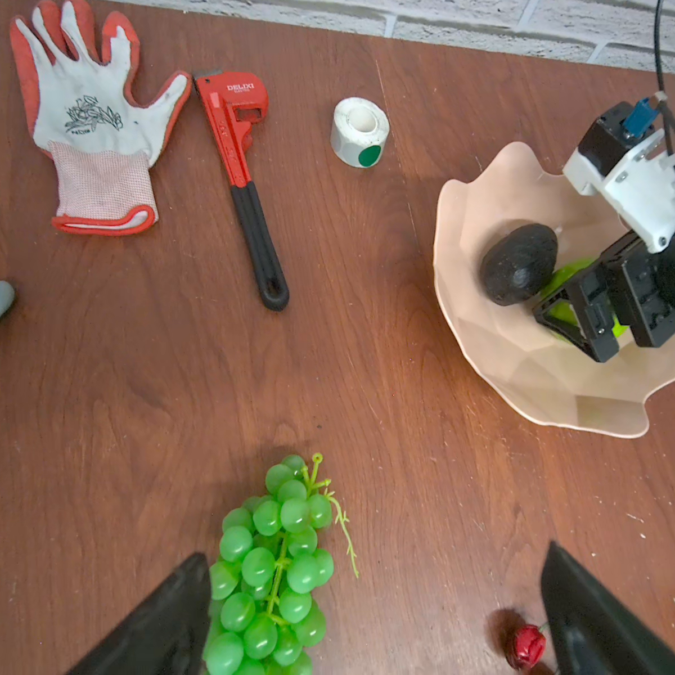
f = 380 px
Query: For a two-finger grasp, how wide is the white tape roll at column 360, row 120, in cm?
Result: About 5.2 cm.
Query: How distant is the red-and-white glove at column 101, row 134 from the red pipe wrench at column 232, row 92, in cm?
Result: About 11.5 cm.
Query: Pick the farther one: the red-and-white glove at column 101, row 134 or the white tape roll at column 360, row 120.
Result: The white tape roll.
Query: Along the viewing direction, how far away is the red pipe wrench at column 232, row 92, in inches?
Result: About 13.8 in.
